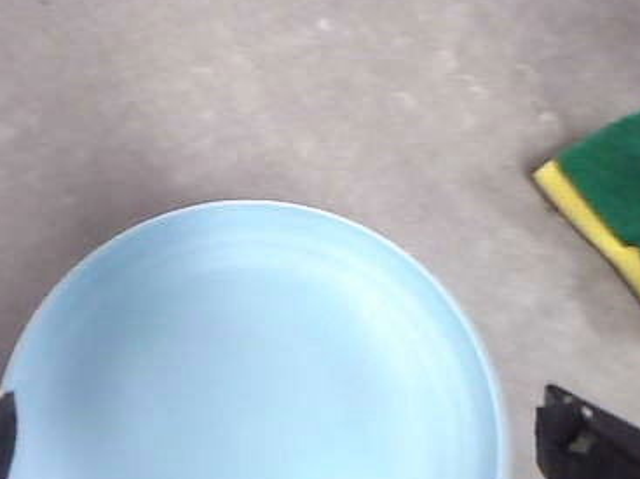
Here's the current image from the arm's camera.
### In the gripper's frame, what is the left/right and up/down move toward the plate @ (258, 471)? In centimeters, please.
To line the gripper up with the plate @ (258, 471) in its own frame, it should move 0.8 centimeters to the left and 12.9 centimeters down.

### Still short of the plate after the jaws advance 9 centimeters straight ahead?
Yes

